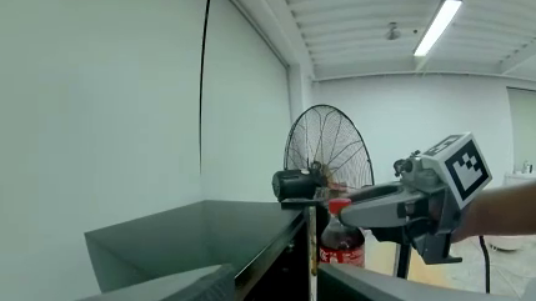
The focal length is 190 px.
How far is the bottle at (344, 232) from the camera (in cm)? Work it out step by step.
Actual size ≈ 5.0 cm
Edge pixels: (322, 232), (361, 232)
Size in the image = 361 - 322 = 39 px
Depth = focal length * actual size / size in the image = 190 * 5.0 / 39 = 24.4 cm
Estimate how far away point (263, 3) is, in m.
1.34
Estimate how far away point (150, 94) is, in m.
0.72
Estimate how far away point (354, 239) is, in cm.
22.4
